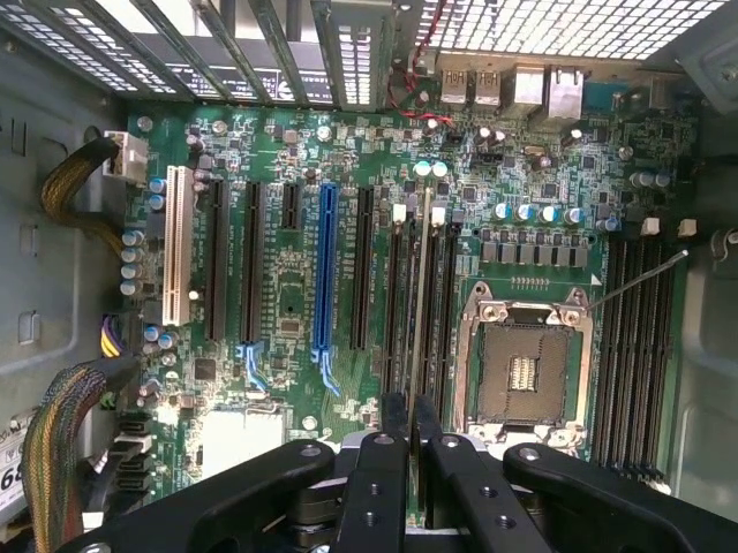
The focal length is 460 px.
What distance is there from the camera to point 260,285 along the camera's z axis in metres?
0.25

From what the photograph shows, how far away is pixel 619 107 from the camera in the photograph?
252 millimetres

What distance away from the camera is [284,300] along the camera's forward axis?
25.7 cm

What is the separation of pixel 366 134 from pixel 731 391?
9.21 inches

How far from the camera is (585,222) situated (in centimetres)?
25.6

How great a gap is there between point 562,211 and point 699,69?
0.09m

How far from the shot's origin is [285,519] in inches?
3.87

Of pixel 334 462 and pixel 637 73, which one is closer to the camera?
pixel 334 462

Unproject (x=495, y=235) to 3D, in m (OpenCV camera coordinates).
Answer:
(0.072, -0.026, 0.256)

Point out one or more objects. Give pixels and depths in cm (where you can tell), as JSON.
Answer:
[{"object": "ram", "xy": [419, 325]}, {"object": "processor socket", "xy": [521, 369], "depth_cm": 25.9}]

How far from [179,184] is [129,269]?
5.4cm

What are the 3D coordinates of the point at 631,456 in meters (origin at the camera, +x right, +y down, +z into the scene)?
(0.153, 0.102, 0.261)

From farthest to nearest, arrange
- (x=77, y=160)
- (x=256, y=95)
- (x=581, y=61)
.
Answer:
1. (x=256, y=95)
2. (x=581, y=61)
3. (x=77, y=160)

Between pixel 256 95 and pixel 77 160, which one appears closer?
pixel 77 160

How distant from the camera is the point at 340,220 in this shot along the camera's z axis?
0.25m

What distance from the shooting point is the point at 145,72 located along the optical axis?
0.21 metres

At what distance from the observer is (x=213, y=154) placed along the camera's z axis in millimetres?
251

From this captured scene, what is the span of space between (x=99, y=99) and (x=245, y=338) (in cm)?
14.6
